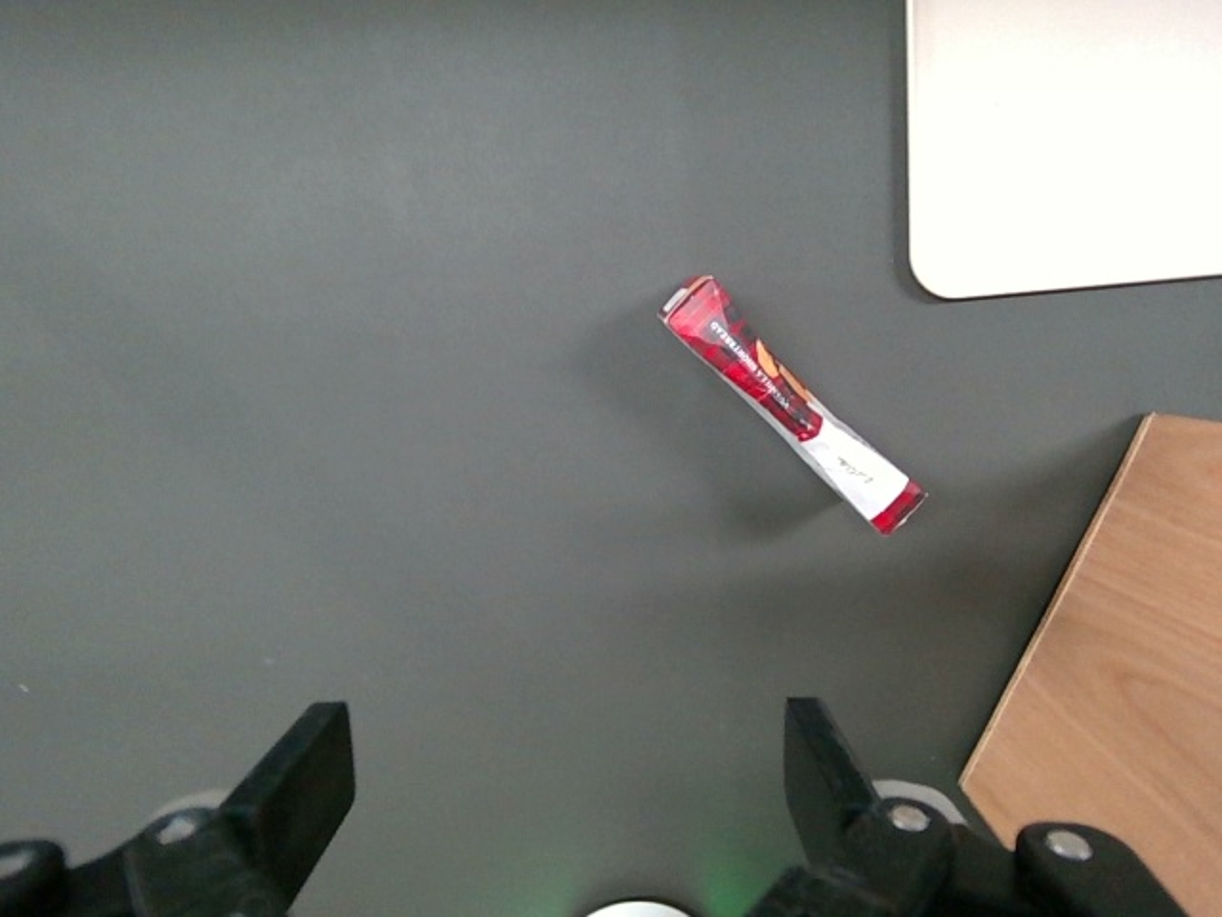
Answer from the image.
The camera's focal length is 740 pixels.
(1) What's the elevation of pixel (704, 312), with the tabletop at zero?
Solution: 10.7 centimeters
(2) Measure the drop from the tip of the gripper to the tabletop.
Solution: 43.3 centimeters
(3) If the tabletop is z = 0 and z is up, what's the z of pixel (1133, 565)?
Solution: 6.3 centimeters
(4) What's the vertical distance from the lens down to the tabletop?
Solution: 58.2 centimeters
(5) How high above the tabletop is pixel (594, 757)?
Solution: 0.0 centimeters
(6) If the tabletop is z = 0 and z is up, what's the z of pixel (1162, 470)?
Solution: 4.3 centimeters
